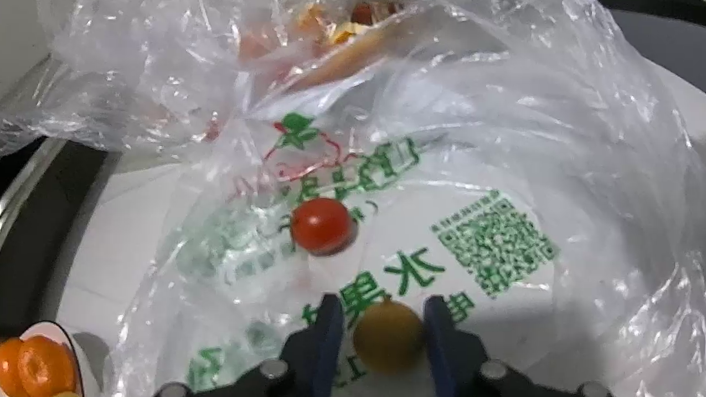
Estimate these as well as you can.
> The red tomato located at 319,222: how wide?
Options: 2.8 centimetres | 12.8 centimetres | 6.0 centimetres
2.8 centimetres
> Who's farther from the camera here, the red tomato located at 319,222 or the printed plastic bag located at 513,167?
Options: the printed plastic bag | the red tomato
the printed plastic bag
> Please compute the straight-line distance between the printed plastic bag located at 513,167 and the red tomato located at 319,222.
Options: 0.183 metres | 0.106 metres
0.106 metres
